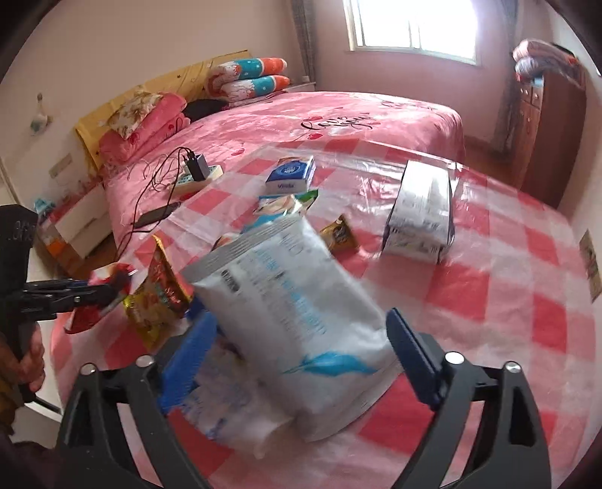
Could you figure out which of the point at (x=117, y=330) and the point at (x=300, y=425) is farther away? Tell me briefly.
Farther: the point at (x=117, y=330)

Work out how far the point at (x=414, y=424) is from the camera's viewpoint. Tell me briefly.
4.0 inches, roughly.

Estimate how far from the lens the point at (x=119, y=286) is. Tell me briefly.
That's 6.6 inches.

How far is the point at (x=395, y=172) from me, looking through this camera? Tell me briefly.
It's 11.8 inches away.

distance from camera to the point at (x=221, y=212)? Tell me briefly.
It's roughly 11.7 inches from the lens.

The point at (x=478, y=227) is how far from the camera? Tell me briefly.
I'd estimate 8.1 inches.

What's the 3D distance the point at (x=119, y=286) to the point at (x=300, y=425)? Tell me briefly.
Around 7.7 inches.

